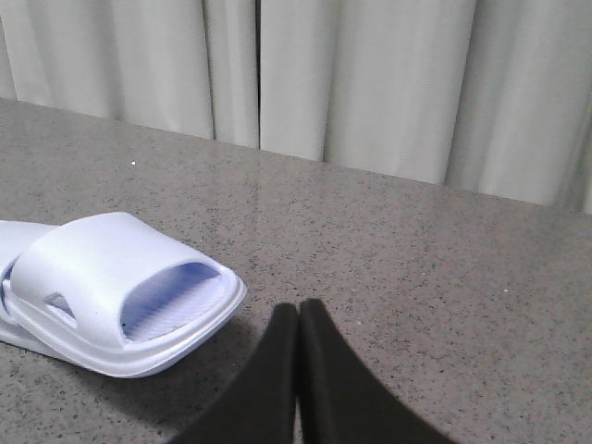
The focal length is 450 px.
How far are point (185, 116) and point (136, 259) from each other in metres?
0.45

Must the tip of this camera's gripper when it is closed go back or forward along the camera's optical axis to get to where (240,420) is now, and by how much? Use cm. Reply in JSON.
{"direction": "back", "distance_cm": 5.1}

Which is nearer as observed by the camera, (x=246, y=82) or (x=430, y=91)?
(x=430, y=91)

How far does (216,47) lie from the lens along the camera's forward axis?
625 mm

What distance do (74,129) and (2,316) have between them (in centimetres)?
44.1

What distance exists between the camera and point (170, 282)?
10.93 inches

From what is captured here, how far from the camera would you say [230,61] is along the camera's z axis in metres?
0.62

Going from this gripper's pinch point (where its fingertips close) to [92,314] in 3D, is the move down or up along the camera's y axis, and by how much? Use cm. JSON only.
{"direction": "down", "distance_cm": 2.2}

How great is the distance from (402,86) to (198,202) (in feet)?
0.94

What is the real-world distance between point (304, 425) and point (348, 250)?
1.196 feet

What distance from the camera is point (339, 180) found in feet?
1.94

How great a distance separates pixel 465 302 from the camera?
1.312 ft

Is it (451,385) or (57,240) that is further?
(451,385)

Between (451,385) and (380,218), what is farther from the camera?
(380,218)

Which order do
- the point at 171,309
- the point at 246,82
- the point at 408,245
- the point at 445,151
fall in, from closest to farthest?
the point at 171,309, the point at 408,245, the point at 445,151, the point at 246,82

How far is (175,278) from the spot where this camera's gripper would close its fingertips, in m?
0.18

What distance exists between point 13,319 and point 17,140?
439 mm

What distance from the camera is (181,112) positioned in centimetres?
68.0

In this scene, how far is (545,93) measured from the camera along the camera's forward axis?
515 mm

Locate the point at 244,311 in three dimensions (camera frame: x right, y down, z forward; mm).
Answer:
(-45, 81, 371)

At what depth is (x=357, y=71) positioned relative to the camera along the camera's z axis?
1.942 ft

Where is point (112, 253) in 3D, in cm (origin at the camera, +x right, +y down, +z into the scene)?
(-11.1, 2.5, 27.0)

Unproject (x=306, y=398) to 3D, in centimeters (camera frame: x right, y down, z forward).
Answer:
(0.1, 3.7, 9.0)

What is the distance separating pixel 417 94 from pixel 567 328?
30.8 centimetres

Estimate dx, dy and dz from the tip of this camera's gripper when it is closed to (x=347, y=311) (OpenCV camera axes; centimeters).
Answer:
(3.9, 5.1, 26.2)

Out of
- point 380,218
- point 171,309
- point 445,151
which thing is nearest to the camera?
point 171,309

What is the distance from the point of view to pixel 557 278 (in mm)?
439
